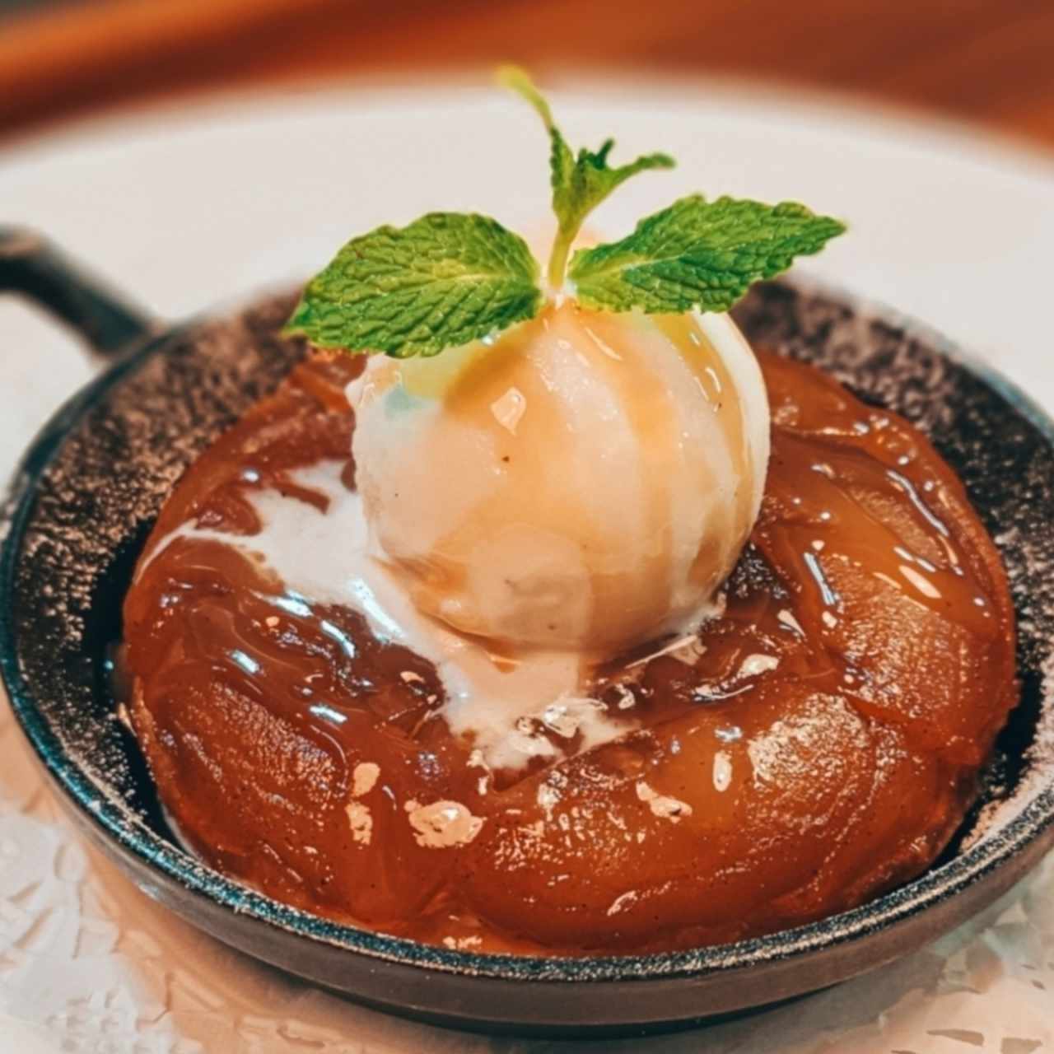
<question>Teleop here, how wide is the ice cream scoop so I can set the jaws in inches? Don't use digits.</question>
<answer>Two inches.</answer>
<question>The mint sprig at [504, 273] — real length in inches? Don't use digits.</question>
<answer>Three inches.</answer>
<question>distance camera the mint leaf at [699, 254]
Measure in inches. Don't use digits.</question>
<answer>Eleven inches.</answer>
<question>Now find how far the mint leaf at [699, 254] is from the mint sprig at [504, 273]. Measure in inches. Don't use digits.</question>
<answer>One inch.</answer>
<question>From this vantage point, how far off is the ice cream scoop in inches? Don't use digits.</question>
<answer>Eleven inches.</answer>
